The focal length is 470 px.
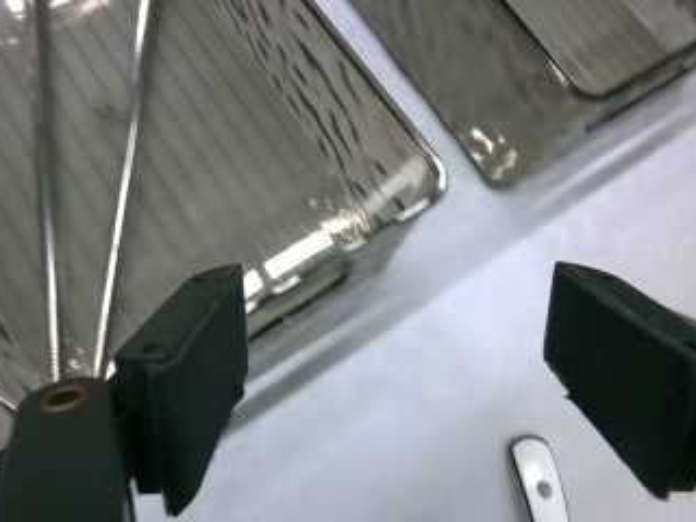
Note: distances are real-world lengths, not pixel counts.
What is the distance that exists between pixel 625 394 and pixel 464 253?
147mm

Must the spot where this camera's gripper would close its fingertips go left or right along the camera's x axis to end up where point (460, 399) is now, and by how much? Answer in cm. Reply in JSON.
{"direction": "right", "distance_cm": 3.5}

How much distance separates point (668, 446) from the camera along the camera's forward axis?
0.223 feet

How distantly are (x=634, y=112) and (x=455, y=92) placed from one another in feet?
0.381

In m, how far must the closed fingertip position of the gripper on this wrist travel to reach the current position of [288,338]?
0.098

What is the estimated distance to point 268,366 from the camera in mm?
196

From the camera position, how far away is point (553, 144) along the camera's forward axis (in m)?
0.192

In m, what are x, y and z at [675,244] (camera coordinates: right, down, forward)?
(0.166, -0.008, 0.233)

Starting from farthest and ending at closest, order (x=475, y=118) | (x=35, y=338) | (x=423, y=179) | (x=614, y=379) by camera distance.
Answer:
1. (x=475, y=118)
2. (x=35, y=338)
3. (x=423, y=179)
4. (x=614, y=379)

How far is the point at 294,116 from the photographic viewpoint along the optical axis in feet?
0.746

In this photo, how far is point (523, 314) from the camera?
0.214 meters

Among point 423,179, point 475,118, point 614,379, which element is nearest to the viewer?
point 614,379

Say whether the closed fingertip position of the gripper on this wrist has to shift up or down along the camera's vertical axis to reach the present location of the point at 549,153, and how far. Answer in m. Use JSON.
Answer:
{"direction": "up", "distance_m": 0.054}

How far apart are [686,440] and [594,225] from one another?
18.8cm

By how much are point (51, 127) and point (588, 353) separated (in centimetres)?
23.2

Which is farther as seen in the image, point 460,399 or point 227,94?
point 227,94

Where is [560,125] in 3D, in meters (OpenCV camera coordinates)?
(0.080, -0.051, 0.175)

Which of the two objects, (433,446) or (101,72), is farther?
(101,72)

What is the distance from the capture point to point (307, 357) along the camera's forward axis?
0.651ft

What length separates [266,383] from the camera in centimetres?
19.3

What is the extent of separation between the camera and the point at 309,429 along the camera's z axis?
0.190 m

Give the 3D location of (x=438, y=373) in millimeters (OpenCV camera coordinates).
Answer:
(39, 48, 202)

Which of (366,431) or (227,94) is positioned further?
(227,94)

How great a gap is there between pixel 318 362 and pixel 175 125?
0.127 meters

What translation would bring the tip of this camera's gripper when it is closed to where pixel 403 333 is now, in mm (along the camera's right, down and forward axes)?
(12, 24, 93)

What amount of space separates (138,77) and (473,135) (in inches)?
6.33

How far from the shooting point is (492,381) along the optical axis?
0.204 metres
